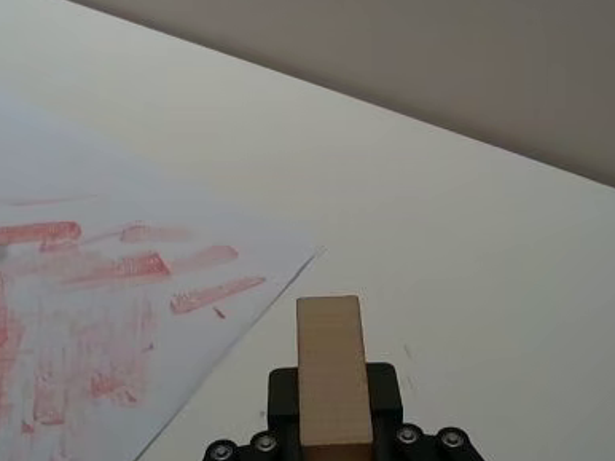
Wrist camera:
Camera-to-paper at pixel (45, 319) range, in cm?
24.3 centimetres
